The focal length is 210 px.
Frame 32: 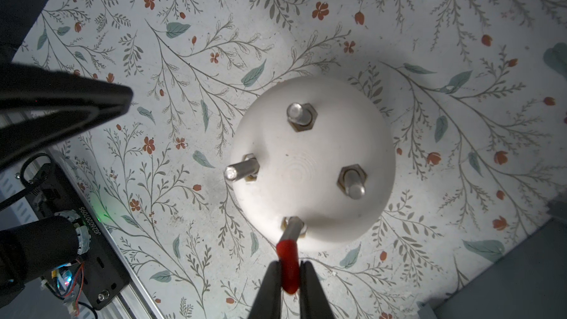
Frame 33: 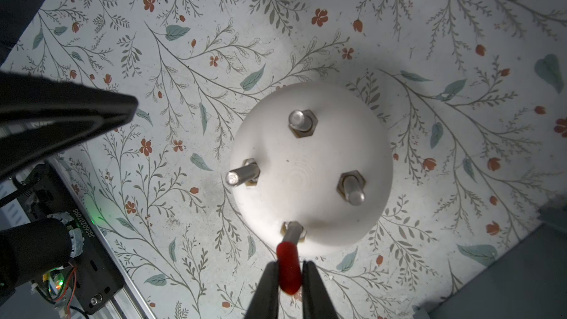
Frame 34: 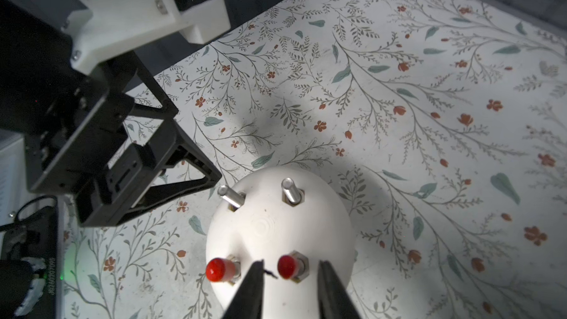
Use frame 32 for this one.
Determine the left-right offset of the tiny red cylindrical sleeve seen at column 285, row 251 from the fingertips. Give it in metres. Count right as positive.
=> -0.003
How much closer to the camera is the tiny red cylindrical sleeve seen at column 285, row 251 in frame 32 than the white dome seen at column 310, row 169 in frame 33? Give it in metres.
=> 0.023
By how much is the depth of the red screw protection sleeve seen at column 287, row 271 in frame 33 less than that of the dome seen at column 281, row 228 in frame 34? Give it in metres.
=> 0.051
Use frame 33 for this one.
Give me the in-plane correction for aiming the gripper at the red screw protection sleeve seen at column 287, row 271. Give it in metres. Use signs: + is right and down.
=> [-0.003, -0.014]
